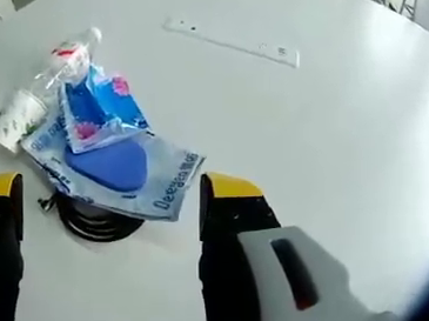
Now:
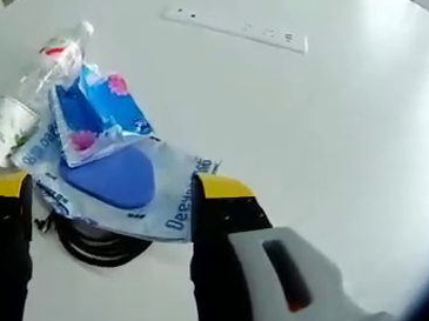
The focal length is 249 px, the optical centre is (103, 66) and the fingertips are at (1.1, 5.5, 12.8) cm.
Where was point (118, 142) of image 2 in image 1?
[117, 134]
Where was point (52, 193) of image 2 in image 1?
[56, 175]
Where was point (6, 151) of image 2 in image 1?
[17, 137]
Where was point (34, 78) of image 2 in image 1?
[46, 75]
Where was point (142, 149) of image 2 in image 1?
[139, 142]
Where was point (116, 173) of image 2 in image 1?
[114, 160]
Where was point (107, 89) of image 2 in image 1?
[110, 90]
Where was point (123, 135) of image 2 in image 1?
[123, 127]
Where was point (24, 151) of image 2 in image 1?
[32, 138]
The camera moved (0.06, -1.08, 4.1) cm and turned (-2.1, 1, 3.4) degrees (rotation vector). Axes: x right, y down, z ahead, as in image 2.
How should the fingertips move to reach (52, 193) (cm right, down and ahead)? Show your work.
Same point in image 1: (56, 175)
Lens distortion: too large to triangulate
Depth by eye ≈ 22.9 cm
Right of the camera ≈ -5.3 cm
Down from the camera ≈ 13.2 cm
Offset = (right, down, depth) - fingertips = (-5.3, 13.2, 22.9) - (1.1, 5.5, 12.8) = (-6.4, 7.7, 10.1) cm
If I closed now, would that point be between the fingertips? no
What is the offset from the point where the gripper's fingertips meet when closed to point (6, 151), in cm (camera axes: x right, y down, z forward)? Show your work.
Same point in image 1: (17, 137)
Lens distortion: too large to triangulate
Depth by eye ≈ 26.8 cm
Right of the camera ≈ -11.6 cm
Down from the camera ≈ 10.2 cm
Offset = (right, down, depth) - fingertips = (-11.6, 10.2, 26.8) - (1.1, 5.5, 12.8) = (-12.7, 4.7, 14.0) cm
If I closed now, would that point be between the fingertips? no
